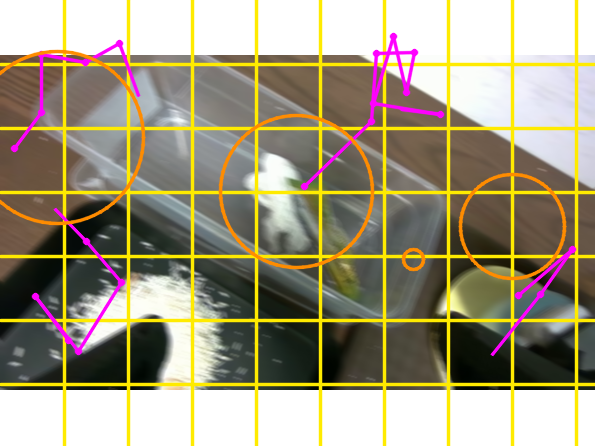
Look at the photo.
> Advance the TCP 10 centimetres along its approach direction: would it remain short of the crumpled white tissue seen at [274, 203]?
Yep.
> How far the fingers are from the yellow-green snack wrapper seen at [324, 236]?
The gap is 20.5 centimetres.
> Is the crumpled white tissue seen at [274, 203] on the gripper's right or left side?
Easy: left.
